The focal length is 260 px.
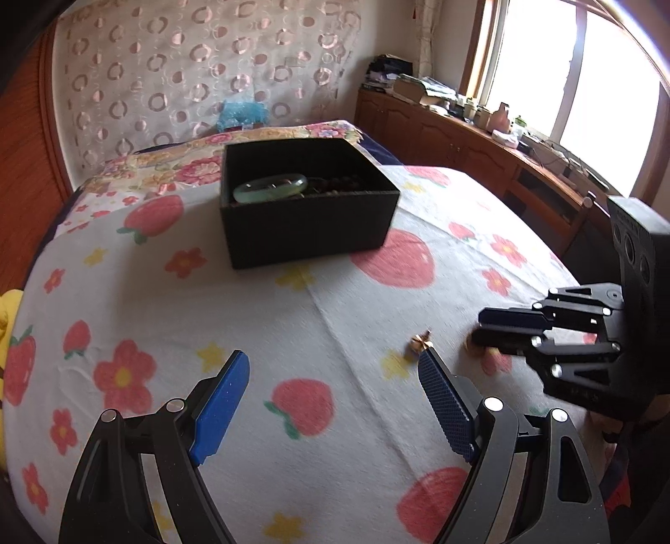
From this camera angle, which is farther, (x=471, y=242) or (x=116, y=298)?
(x=471, y=242)

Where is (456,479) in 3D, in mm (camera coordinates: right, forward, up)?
(70, 103, -111)

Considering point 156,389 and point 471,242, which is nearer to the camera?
point 156,389

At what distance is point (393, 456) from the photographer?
0.372 feet

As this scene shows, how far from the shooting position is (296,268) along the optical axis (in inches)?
7.56

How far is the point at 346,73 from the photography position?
1.571m

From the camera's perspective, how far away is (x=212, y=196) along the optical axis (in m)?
0.246

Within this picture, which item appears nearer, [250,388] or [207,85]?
[250,388]

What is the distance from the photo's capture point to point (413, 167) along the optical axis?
1.197ft

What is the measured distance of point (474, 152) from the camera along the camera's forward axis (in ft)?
3.663

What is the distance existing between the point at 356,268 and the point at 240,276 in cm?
8.8

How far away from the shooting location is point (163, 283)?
0.166 meters

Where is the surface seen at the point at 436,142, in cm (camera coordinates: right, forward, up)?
(62.4, 132.2, 87.5)

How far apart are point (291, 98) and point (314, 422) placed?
6.982ft

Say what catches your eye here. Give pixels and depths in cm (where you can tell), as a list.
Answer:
- green bangle (270, 188)
- black box (308, 201): 15.8 cm
- wooden cabinet (482, 138): 103.7 cm

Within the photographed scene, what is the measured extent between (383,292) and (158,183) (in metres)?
1.009

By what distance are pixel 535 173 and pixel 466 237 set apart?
43.21 inches

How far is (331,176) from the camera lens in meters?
0.268
